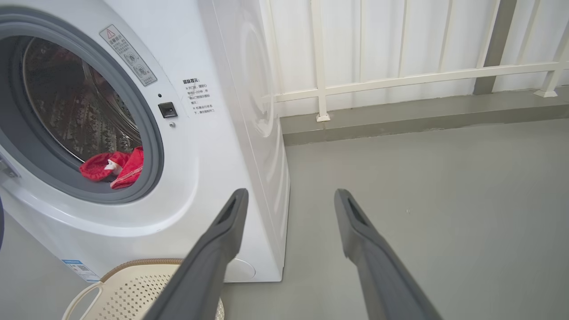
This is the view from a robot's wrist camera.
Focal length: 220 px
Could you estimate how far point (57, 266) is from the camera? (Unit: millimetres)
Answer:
Close to 745 millimeters.
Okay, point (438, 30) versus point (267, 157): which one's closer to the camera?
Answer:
Point (267, 157).
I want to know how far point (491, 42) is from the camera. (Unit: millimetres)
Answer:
That's 1003 millimeters.
